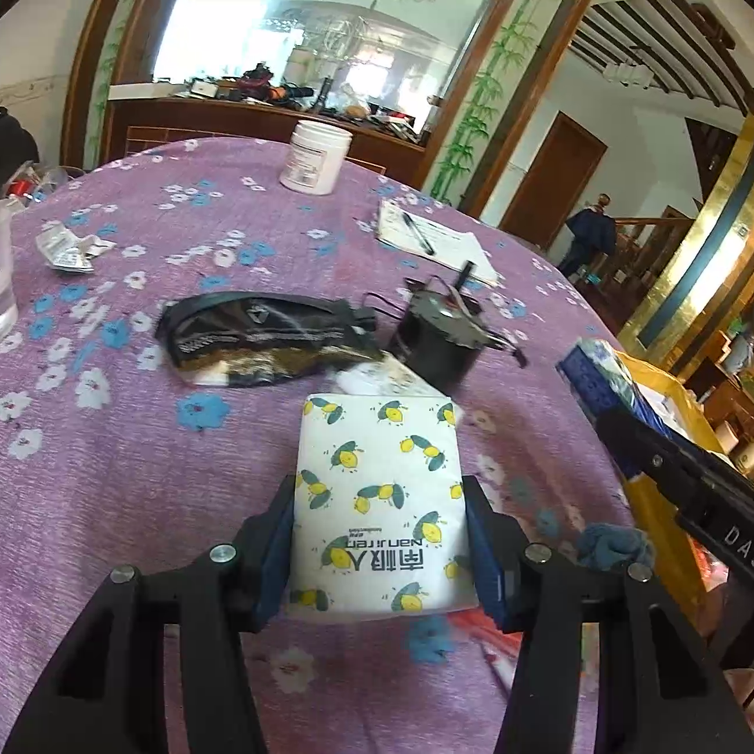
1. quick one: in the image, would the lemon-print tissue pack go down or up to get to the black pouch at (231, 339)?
up
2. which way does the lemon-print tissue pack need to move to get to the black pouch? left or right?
left
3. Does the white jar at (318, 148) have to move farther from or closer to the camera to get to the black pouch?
closer
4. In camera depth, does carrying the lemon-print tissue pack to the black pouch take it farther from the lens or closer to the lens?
farther
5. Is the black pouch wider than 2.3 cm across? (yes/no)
yes
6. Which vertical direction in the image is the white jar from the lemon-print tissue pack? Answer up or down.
up
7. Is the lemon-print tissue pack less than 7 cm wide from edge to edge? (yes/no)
yes
